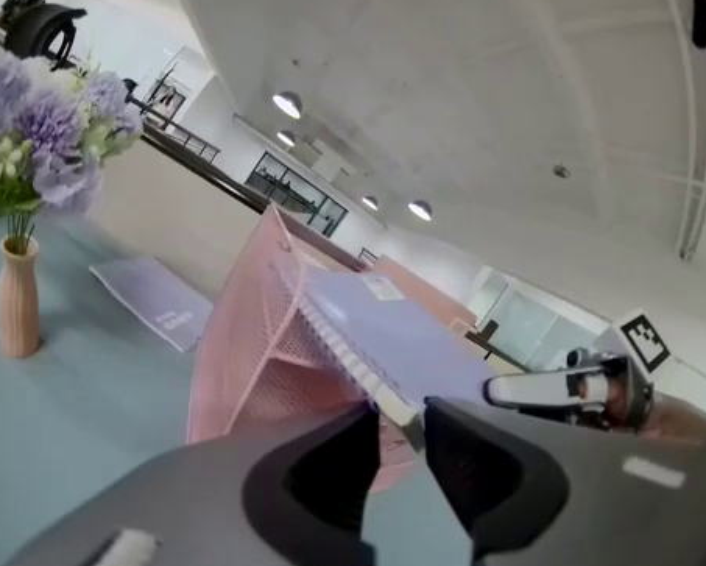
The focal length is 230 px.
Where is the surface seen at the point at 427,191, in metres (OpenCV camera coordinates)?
(1.835, -2.348, 5.470)

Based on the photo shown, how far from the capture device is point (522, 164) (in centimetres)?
284.2

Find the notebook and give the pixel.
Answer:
[388,336]

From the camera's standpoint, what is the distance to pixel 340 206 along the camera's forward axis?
6.932 meters

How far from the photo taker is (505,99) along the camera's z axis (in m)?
2.108

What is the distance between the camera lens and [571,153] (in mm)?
2025

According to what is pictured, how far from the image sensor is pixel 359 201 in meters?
6.699

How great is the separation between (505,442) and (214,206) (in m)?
0.636

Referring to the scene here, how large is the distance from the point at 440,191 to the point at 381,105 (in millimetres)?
2417

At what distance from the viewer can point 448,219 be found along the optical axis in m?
5.013

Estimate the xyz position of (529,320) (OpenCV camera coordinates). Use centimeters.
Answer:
(377.7, 81.9, 415.3)

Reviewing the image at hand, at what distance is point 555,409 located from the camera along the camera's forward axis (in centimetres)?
13.4

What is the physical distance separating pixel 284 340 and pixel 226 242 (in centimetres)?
51.0

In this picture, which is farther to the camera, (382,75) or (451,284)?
(451,284)

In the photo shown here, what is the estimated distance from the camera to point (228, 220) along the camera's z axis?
53.4cm

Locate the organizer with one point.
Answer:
[250, 360]

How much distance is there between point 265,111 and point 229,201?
21.014ft

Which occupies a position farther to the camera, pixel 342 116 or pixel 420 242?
pixel 420 242

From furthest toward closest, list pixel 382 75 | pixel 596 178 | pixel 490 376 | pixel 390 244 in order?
pixel 390 244 > pixel 382 75 > pixel 596 178 > pixel 490 376
